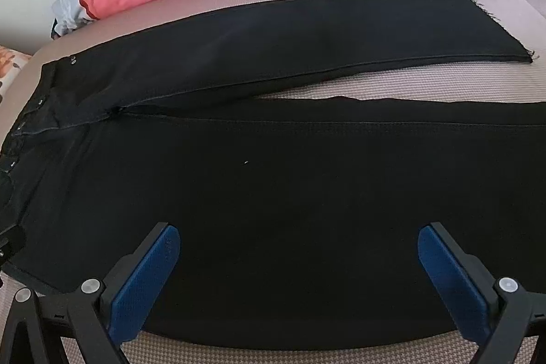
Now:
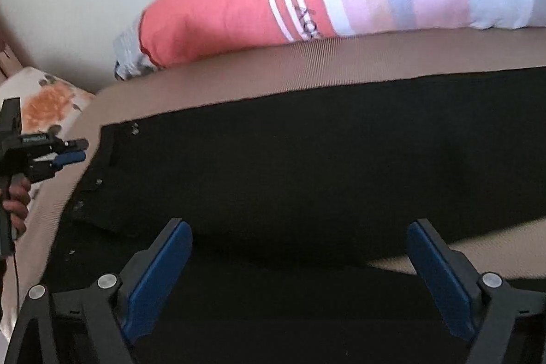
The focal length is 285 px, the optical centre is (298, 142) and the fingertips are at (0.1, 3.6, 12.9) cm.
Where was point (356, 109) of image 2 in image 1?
[252, 17]
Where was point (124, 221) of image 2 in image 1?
[60, 122]
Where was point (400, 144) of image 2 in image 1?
[285, 32]
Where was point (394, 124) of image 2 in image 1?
[281, 22]
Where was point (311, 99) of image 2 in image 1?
[217, 15]
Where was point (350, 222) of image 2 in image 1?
[246, 76]
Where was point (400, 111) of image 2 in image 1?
[286, 15]
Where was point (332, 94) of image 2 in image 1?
[234, 10]
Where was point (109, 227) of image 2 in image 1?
[49, 128]
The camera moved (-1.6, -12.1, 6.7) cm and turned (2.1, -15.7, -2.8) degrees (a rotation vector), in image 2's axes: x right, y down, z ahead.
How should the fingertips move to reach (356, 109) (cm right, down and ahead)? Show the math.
In image 1: (252, 17)
Lens distortion: too large to triangulate
Estimated depth: about 29.3 cm
Right of the camera: about 6.1 cm
Down from the camera: about -3.5 cm
From the fingertips = (right, down, depth) - fingertips = (6.1, -3.5, 29.3) - (0.1, 3.6, 12.9) = (6.0, -7.1, 16.4) cm
Would closing now pinch that exact spot? no
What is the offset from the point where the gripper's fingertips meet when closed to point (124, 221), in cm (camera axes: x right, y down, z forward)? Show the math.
In image 1: (60, 122)
Lens distortion: too large to triangulate
Estimated depth: about 26.7 cm
Right of the camera: about -19.4 cm
Down from the camera: about 8.8 cm
From the fingertips = (right, down, depth) - fingertips = (-19.4, 8.8, 26.7) - (0.1, 3.6, 12.9) = (-19.5, 5.2, 13.8) cm
Would closing now pinch that exact spot? no
